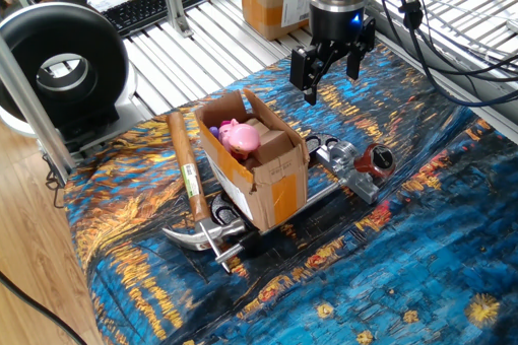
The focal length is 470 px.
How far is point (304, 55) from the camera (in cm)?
63.6
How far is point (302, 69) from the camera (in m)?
0.650
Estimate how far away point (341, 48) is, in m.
0.678
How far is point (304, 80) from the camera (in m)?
0.664
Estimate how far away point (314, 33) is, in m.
0.641
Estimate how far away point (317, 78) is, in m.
0.682
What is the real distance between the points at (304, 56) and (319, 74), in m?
0.052
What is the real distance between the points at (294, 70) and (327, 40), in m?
0.063
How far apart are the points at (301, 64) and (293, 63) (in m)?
0.019
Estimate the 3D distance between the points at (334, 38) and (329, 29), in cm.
1.4
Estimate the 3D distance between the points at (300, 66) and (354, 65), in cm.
12.5
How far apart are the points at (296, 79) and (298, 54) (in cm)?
4.4
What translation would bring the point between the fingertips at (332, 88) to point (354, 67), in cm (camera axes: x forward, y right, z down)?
-0.3, 3.5, -3.3
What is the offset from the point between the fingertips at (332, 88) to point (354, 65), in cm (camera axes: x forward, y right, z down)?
-0.5, 3.5, -3.6
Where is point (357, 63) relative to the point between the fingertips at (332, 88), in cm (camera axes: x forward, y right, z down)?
-1.2, 3.8, -3.7
